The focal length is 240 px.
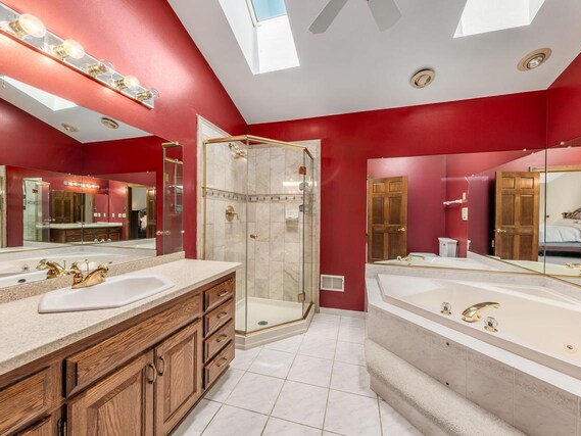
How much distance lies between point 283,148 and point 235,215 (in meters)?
1.04

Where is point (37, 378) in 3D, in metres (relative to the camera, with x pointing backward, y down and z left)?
(-0.74, 0.48, 0.76)

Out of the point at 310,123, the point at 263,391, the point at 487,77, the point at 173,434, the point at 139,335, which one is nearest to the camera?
the point at 139,335

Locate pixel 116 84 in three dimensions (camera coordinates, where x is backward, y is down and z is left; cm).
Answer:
(-160, -88, 114)

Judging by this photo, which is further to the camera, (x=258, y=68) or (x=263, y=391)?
(x=258, y=68)

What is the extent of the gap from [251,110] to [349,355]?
2869 mm

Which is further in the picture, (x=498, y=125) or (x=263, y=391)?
(x=498, y=125)

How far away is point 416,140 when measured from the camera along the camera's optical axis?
266 cm

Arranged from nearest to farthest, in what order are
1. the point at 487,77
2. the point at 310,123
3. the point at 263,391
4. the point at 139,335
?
the point at 139,335 → the point at 263,391 → the point at 487,77 → the point at 310,123

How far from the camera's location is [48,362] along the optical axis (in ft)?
2.52

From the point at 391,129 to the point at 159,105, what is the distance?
7.66 ft

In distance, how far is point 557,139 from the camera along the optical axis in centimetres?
217

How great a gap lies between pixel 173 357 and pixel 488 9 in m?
3.27

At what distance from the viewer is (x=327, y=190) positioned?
296 centimetres

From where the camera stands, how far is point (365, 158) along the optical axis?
282cm

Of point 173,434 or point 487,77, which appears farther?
point 487,77

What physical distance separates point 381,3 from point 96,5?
5.64 feet

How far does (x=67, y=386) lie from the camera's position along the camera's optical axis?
817mm

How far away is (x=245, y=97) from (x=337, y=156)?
1277 mm

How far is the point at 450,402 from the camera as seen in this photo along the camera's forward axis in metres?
1.29

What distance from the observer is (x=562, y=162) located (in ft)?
6.86

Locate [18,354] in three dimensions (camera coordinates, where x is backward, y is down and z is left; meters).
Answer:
(-0.68, 0.38, 0.75)

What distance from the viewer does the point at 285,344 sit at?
230 cm
